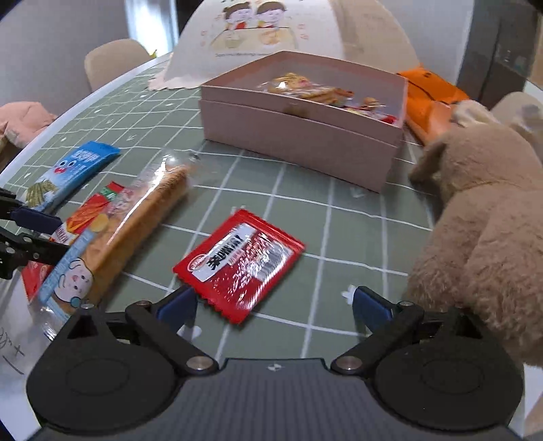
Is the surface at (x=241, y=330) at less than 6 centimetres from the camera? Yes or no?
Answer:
No
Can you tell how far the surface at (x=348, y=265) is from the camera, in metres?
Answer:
It's 0.166 metres away.
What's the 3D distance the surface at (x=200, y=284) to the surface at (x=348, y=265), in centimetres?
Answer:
Estimated: 9.8 centimetres.
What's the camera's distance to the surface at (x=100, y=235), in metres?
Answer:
Close to 0.143 metres.
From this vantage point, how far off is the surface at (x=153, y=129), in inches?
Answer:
Depth: 11.4 inches.
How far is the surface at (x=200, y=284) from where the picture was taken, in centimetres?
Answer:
It's about 14.9 centimetres away.
